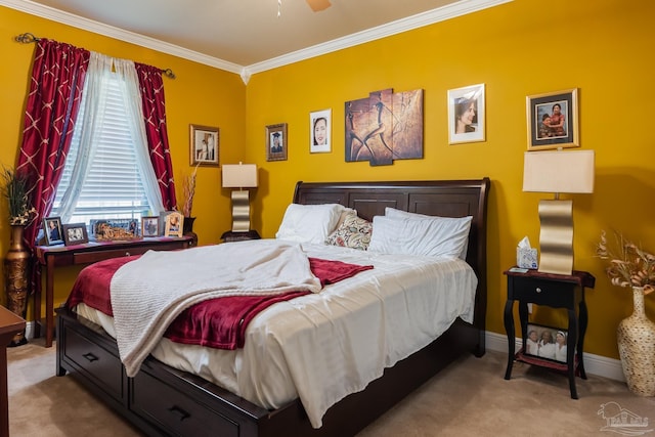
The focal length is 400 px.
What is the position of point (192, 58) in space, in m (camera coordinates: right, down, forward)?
(-1.51, -1.79, 4.53)

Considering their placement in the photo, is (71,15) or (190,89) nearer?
(71,15)

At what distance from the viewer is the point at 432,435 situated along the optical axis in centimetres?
204

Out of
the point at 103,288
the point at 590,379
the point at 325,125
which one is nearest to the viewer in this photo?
the point at 103,288

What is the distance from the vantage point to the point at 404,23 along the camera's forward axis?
3654 millimetres

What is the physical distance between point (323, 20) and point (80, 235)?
9.49 ft

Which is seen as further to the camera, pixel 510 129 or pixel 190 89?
pixel 190 89

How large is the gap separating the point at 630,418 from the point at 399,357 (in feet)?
4.39

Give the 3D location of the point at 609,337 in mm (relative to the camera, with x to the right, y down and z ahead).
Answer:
(1929, 812, 2758)

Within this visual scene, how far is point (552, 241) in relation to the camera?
264 cm

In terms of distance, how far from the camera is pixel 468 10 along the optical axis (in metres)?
3.30

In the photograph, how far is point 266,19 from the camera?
3.65m

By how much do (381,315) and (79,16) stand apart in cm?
373

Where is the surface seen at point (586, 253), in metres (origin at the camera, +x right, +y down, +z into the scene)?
(1.82, 0.24, 2.82)

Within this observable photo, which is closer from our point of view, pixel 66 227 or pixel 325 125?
pixel 66 227

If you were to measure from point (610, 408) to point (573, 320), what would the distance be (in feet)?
1.67

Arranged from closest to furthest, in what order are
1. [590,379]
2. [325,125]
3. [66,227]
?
[590,379]
[66,227]
[325,125]

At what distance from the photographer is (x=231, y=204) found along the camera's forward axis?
4.95m

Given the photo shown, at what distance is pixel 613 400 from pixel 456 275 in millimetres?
1137

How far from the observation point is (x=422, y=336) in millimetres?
2340

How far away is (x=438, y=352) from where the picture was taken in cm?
262

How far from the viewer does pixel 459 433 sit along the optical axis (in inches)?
81.0

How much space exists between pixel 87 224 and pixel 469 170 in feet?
11.5
